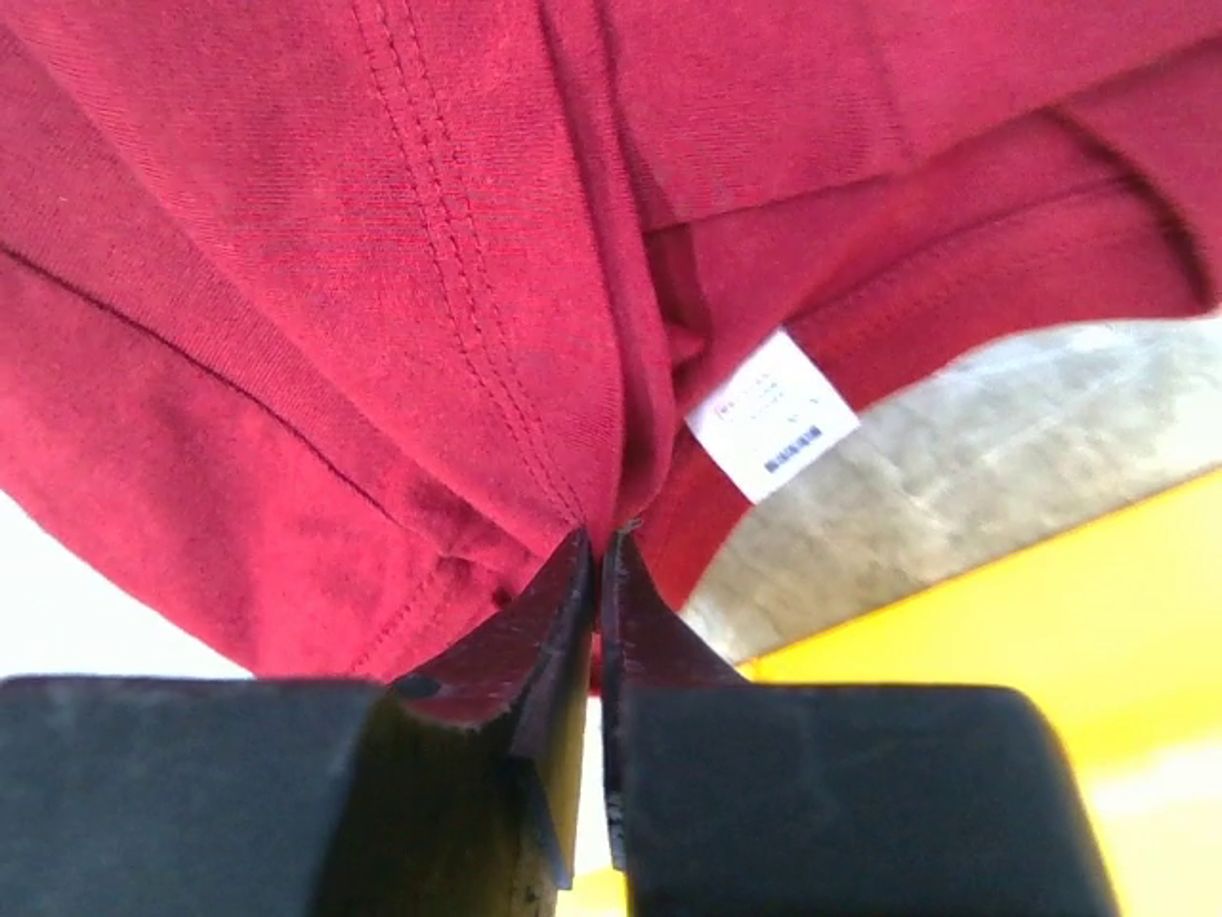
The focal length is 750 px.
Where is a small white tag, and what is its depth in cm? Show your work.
Position in the image: (774, 415)
Opposite edges: (718, 465), (821, 374)
Span in pixels = √((821 - 718)² + (465 - 374)²) = 137 px
True span ≈ 2.6 cm
Distance = focal length × true span / span in pixels = 750 × 2.6 / 137 = 14.2 cm
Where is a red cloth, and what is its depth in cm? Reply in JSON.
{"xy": [379, 285], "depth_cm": 12.1}
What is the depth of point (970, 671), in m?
0.151
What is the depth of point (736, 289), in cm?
13.0
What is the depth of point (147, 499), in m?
0.149
